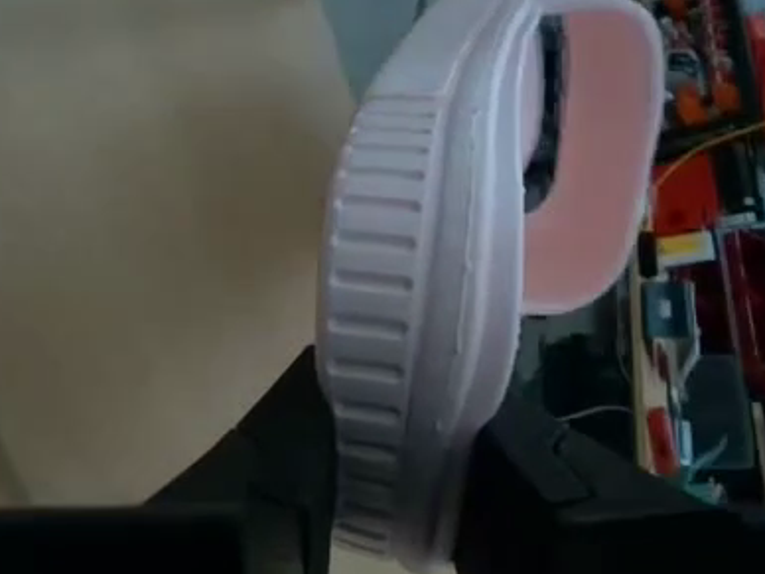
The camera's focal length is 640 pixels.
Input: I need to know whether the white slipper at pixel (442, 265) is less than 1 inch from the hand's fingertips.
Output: No
